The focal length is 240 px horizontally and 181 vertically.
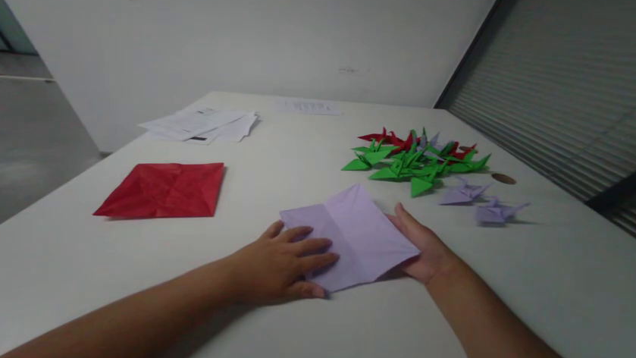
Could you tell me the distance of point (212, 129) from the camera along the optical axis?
28.05 inches

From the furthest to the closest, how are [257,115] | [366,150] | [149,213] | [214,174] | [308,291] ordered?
1. [257,115]
2. [366,150]
3. [214,174]
4. [149,213]
5. [308,291]

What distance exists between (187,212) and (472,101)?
1146 millimetres

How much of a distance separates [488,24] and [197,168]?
128.5 centimetres

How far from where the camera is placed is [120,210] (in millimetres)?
415

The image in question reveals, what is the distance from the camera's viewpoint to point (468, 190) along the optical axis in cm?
57.2

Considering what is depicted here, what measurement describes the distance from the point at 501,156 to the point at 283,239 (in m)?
0.795

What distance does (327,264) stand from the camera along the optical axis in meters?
0.401

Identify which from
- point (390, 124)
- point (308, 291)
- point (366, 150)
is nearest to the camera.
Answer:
point (308, 291)

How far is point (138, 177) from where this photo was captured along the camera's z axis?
19.44 inches

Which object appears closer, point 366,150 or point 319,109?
point 366,150

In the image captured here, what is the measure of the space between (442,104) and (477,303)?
115.9cm

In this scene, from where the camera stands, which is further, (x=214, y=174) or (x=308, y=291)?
(x=214, y=174)

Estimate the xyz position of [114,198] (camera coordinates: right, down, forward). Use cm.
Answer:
(-38.3, 4.9, 43.3)

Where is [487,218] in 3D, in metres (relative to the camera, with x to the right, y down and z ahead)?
(0.337, 0.099, 0.529)

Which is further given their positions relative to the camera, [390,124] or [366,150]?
[390,124]

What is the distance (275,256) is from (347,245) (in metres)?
0.127

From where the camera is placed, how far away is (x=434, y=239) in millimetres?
370

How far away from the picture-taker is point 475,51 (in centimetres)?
96.2

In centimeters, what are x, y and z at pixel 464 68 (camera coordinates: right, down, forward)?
(63.8, -63.6, 101.7)

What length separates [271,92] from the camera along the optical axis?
1.088m

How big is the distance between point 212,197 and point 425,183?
470 millimetres

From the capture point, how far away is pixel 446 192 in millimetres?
581
